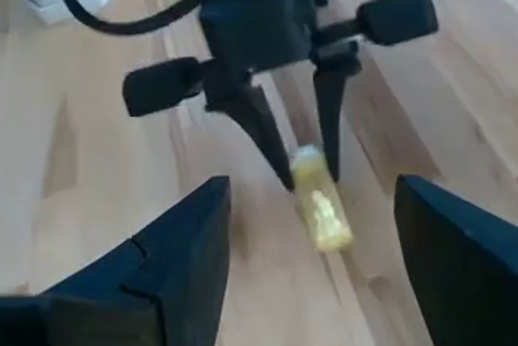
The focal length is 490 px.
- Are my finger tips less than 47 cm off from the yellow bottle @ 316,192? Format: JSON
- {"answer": true}
